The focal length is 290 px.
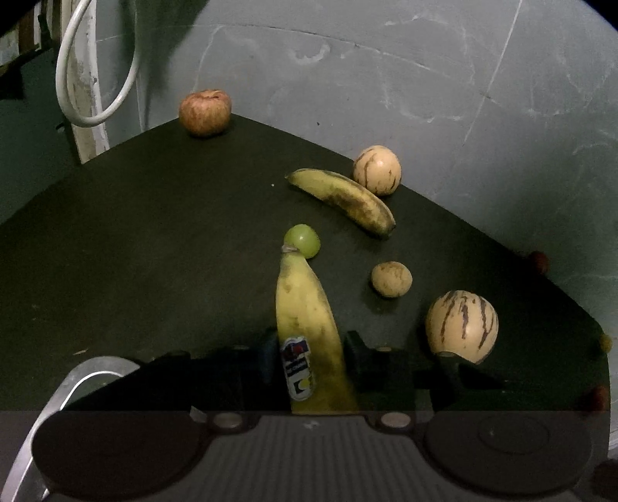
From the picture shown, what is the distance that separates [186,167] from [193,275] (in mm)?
145

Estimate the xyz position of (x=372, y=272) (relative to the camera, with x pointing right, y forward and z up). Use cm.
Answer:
(4.3, 20.4, -0.4)

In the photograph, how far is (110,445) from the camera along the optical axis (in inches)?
1.70

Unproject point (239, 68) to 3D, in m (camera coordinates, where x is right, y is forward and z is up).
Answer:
(-0.105, 0.325, 0.282)

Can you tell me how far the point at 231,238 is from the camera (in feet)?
0.72

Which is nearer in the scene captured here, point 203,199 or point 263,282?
point 263,282

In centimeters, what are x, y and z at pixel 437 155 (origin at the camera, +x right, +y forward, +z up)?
(13.9, 28.3, 12.6)

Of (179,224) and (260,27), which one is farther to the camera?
(260,27)

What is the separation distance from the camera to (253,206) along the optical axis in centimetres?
24.8

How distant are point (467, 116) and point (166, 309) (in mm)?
323

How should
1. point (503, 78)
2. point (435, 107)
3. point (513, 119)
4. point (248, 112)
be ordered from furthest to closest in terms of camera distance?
point (248, 112) → point (435, 107) → point (513, 119) → point (503, 78)

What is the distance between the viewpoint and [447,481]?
1.53 inches

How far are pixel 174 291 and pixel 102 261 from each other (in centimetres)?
7.4

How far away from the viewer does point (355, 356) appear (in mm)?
110

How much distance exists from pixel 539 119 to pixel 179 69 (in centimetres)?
52.7

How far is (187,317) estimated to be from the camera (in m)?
0.17

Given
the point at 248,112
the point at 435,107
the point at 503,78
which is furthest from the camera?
the point at 248,112

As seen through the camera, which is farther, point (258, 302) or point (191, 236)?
point (191, 236)

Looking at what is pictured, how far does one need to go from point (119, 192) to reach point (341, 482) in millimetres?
295

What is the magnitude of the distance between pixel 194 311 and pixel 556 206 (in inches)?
14.53

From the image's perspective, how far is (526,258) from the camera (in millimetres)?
290

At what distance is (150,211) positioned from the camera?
0.729 feet

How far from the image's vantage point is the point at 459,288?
0.23 meters
